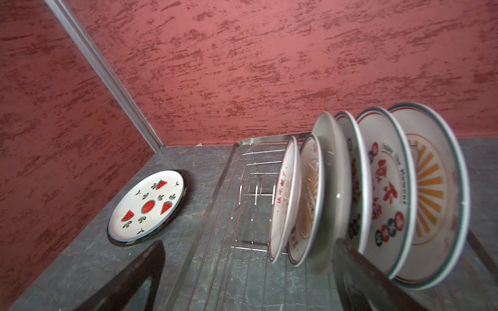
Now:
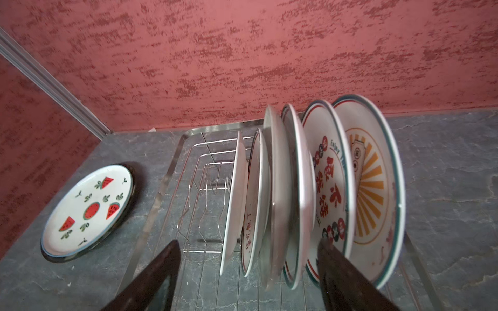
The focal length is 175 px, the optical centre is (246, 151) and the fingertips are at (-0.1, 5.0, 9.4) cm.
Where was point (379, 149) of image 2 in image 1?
[436, 149]
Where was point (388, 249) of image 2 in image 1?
[452, 237]
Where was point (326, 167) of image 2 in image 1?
[378, 170]
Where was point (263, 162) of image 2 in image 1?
[320, 158]
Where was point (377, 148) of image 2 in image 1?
[434, 149]
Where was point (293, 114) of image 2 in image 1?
[350, 117]
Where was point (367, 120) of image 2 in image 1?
[424, 125]
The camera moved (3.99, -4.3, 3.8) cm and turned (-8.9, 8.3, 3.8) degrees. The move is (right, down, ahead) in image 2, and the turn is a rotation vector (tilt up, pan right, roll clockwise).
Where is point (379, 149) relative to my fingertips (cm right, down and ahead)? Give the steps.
In image 1: (436, 149)
Lens distortion: small
Without the rotation = (436, 149) rotated by (8.9, -8.3, -3.8) degrees = (389, 113)
Shift in y = 113 - 149 = -36 px
Pixels from centre = 113 - 151 = -38 px
Depth = (focal length · move down - pixels from centre · move ahead) / shift = (175 · (-4.3) - (-38) · 3.8) / (-36) = (-752.5 - (-144.4)) / (-36) = -608.1 / (-36) = 16.9 cm
Right of the camera = (x - centre x) · depth / focal length = (379 - 246) · 16.9 / 175 = 12.8 cm
Down from the camera = (y - centre y) · depth / focal length = (149 - 151) · 16.9 / 175 = -0.2 cm
From the fingertips = (right, down, depth) - fingertips = (12.8, -0.2, 16.9) - (-0.1, 5.0, 9.4) = (12.9, -5.2, 7.5) cm
Between the fingers? no
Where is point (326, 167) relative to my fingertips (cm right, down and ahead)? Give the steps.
In image 1: (378, 170)
Lens distortion: small
Without the rotation = (378, 170) rotated by (8.9, -8.3, -3.8) degrees = (342, 135)
Shift in y = 135 - 167 = -32 px
Pixels from centre = 135 - 151 = -16 px
Depth = (focal length · move down - pixels from centre · move ahead) / shift = (175 · (-4.3) - (-16) · 3.8) / (-32) = (-752.5 - (-60.8)) / (-32) = -691.7 / (-32) = 21.6 cm
Right of the camera = (x - centre x) · depth / focal length = (326 - 246) · 21.6 / 175 = 9.9 cm
Down from the camera = (y - centre y) · depth / focal length = (167 - 151) · 21.6 / 175 = 2.0 cm
From the fingertips = (right, down, depth) - fingertips = (9.9, 2.0, 21.6) - (-0.1, 5.0, 9.4) = (10.0, -3.0, 12.2) cm
Between the fingers? no
